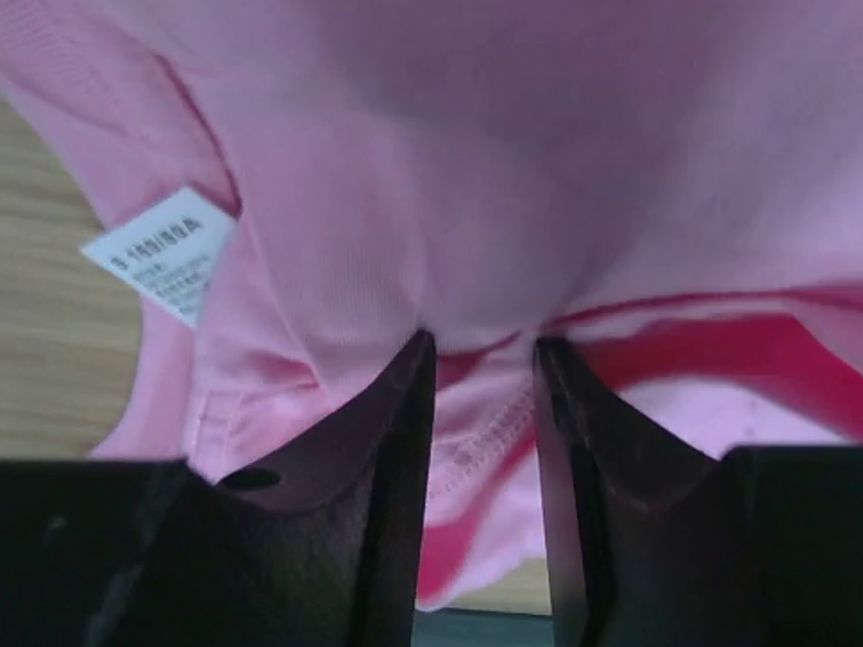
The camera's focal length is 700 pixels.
**Relative to the white label @ [165, 254], is a rightward gripper move in the camera view a move toward or away from it?**
away from

**Hit the pinched pink cloth @ [701, 102] sideways toward the farthest side edge of the frame. Which way is that, right or left?**
left

